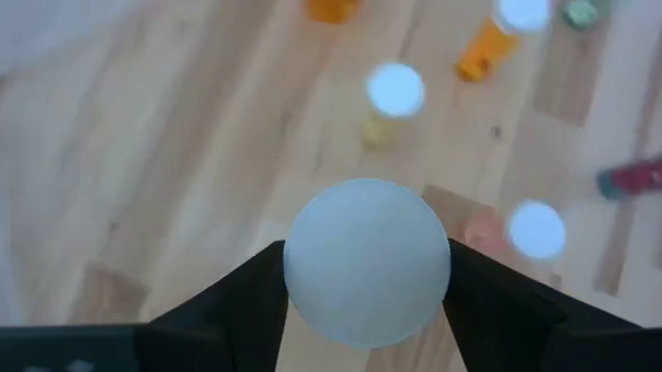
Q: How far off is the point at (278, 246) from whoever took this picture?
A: 10.0 cm.
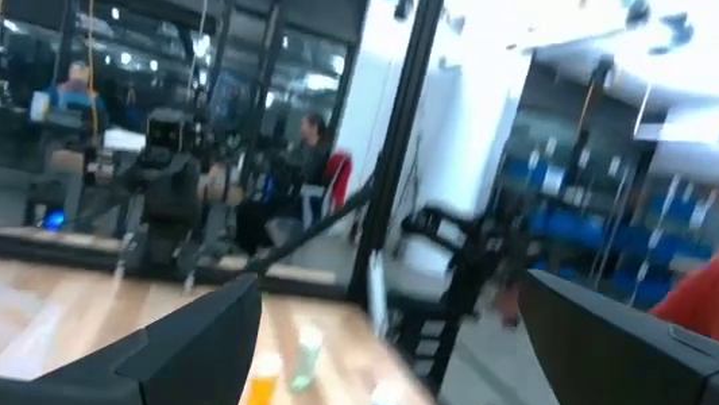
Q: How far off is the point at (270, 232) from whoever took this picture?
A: 346.9 cm.
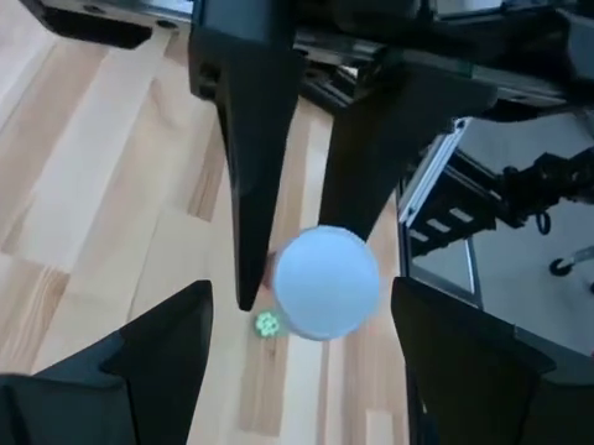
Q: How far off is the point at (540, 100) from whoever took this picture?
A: 14.1 cm.
